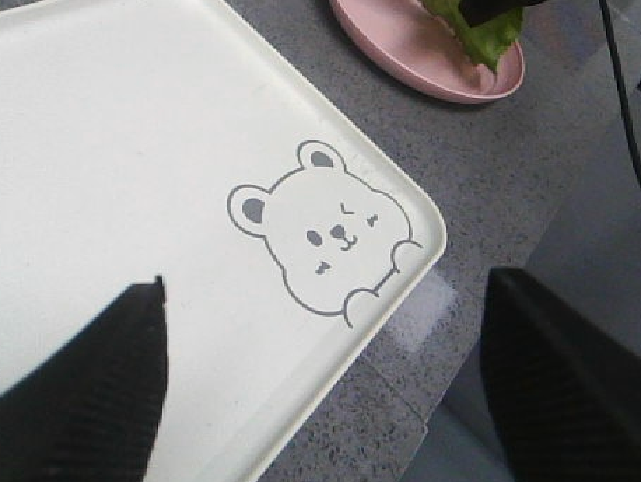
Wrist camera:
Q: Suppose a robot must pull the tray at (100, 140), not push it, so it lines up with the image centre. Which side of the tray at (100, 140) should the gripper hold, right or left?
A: Right.
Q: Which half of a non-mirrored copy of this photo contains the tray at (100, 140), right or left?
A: Left.
